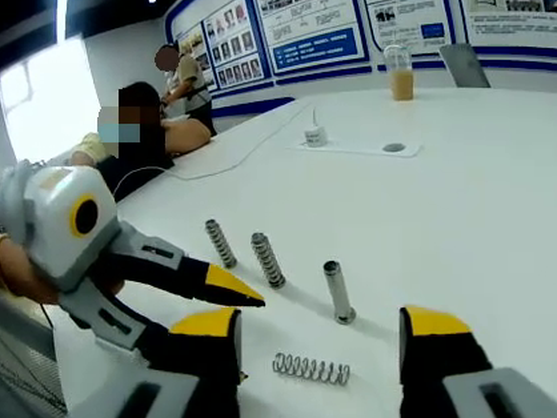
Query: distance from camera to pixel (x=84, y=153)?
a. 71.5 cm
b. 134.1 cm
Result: a
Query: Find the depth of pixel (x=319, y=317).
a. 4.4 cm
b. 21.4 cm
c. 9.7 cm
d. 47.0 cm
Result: b
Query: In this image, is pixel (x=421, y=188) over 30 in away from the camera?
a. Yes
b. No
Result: b
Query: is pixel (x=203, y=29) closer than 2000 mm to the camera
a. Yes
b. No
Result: b
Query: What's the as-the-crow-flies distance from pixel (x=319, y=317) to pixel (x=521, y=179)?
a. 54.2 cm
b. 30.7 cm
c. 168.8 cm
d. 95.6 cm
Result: b
